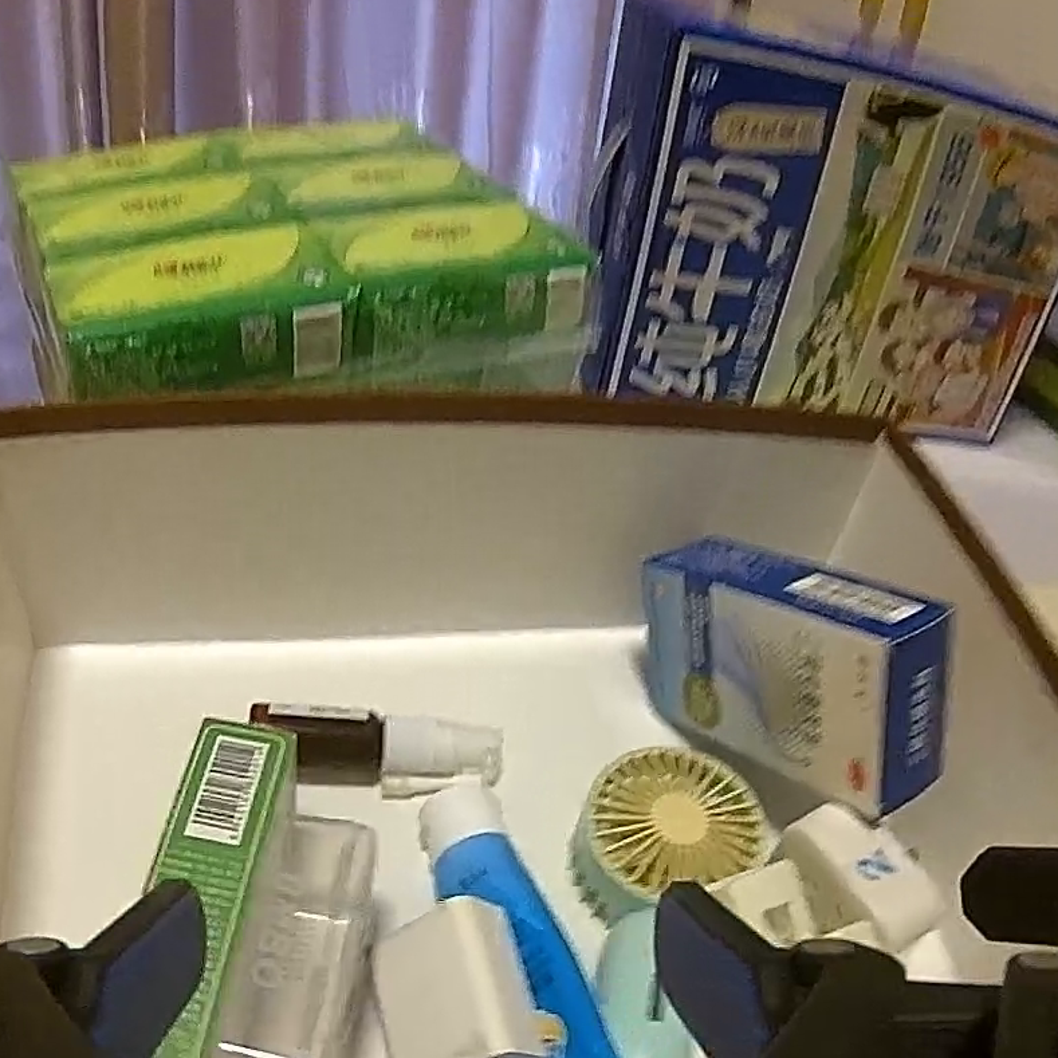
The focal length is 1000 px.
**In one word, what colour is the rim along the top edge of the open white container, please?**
Brown

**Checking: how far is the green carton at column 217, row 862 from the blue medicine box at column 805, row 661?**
19.5 centimetres

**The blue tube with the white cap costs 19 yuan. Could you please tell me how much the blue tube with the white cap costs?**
The blue tube with the white cap costs 19 yuan.

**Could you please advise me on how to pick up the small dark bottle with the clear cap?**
Grip it gently around its dark body rather than by the cap, so that the top does not come loose.

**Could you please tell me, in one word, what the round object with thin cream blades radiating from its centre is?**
Fan

